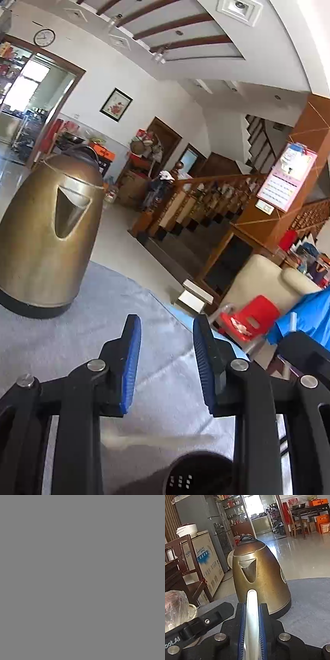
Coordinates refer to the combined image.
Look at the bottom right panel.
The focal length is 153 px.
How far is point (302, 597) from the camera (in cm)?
44.3
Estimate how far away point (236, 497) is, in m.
4.007
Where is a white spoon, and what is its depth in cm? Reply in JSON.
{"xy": [251, 640], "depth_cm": 11.3}
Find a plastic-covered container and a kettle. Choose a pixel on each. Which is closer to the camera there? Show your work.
Plastic-covered container: pixel (165, 615), depth ≈ 32.1 cm
Kettle: pixel (260, 580), depth ≈ 37.0 cm
Depths: 32.1 < 37.0
Closer to the camera: plastic-covered container
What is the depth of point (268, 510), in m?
4.181
